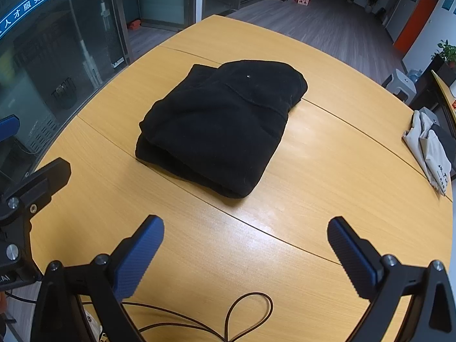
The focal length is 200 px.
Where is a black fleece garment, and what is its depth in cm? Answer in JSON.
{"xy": [216, 132], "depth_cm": 37.3}
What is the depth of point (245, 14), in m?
2.781
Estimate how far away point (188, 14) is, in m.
1.966
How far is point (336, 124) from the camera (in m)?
0.587
